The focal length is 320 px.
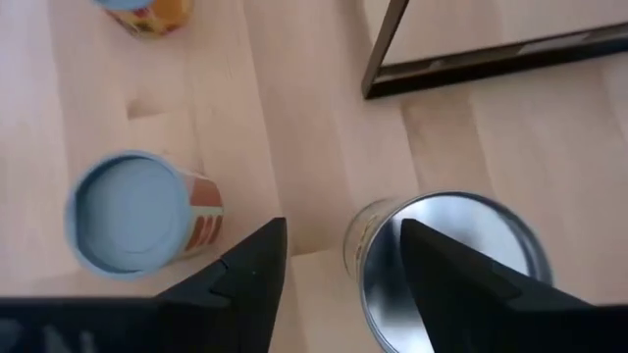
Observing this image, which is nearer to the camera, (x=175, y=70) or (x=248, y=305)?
(x=248, y=305)

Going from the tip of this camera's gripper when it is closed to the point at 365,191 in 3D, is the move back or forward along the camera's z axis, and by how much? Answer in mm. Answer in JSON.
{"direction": "forward", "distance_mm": 107}

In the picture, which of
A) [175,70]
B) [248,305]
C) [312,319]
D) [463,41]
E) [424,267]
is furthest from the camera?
[175,70]

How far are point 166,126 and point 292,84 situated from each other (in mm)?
93

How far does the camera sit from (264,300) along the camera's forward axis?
7.3 cm

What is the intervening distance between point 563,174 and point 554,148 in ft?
0.06

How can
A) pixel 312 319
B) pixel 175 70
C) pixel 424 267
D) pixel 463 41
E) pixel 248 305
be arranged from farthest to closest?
1. pixel 175 70
2. pixel 312 319
3. pixel 463 41
4. pixel 424 267
5. pixel 248 305

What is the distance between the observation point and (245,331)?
0.198 feet

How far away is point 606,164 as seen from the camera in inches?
8.41

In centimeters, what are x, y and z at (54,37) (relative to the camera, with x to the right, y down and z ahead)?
(-18.9, -10.2, 23.2)

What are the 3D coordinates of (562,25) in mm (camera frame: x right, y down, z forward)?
(140, -85, 178)

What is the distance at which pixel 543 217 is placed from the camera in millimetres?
211

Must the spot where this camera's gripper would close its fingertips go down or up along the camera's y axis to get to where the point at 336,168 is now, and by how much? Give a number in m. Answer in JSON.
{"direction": "up", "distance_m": 0.025}

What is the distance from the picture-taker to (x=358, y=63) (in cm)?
22.6

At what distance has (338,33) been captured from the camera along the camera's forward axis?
22.9cm

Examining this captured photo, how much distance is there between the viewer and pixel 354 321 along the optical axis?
0.675 ft

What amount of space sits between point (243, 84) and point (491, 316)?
0.21 metres

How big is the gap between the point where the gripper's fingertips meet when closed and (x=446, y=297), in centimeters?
4.3

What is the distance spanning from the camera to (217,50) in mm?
229

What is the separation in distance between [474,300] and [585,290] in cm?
20.8

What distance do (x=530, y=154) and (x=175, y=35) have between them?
26.3 cm

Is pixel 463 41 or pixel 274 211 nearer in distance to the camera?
pixel 463 41

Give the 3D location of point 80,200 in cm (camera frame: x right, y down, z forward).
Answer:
(-11.6, 1.2, 15.9)

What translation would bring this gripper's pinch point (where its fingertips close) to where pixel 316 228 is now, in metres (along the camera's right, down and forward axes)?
(-0.008, 0.016, 0.104)

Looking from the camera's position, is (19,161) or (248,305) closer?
(248,305)

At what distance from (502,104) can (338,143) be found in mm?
118

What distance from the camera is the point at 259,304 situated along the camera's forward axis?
0.07 m
